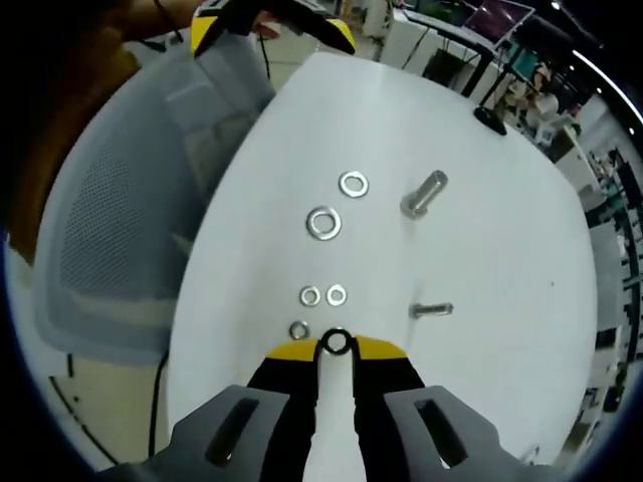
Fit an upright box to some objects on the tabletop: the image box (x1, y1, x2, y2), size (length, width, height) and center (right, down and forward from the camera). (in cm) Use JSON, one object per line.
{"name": "silver metal bolt", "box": [409, 303, 453, 319], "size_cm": [1.3, 0.8, 5.9], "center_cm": [9.4, 6.1, 16.5]}
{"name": "silver metal bolt", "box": [401, 170, 448, 219], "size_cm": [3.0, 1.8, 6.5], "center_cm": [10.4, -4.8, 20.1]}

